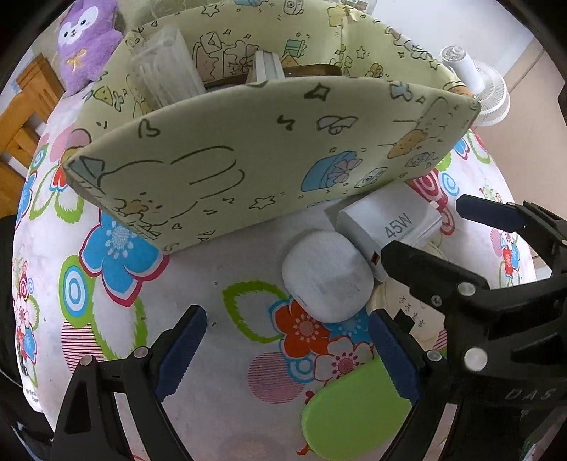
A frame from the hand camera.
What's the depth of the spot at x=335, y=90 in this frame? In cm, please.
It's about 4.8 cm away.

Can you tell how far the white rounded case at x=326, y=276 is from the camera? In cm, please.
Its depth is about 11.4 cm.

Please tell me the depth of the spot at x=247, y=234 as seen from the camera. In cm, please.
Depth: 13.4 cm.

